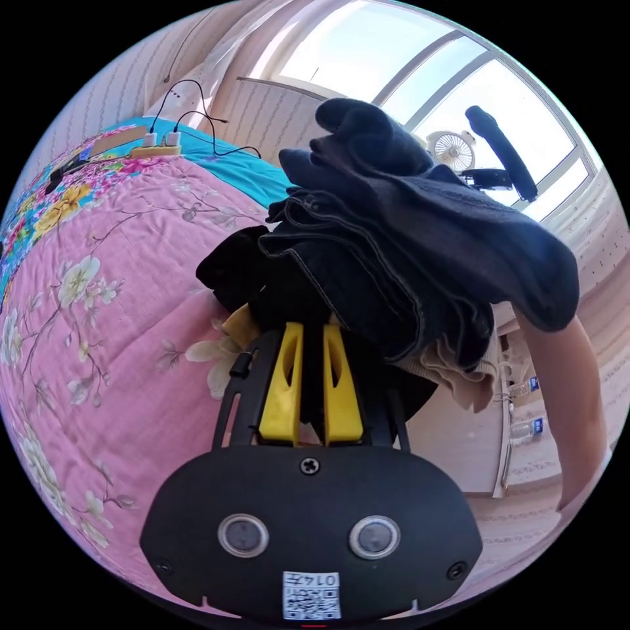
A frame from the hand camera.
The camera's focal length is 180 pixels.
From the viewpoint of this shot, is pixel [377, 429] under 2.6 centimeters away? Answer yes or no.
no

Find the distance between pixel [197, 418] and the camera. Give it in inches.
6.2 inches

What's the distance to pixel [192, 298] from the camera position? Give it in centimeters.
22.3 centimeters

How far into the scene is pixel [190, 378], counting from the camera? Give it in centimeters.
17.9 centimeters

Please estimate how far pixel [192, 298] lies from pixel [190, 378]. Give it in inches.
4.4 inches

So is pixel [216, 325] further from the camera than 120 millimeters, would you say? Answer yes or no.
yes

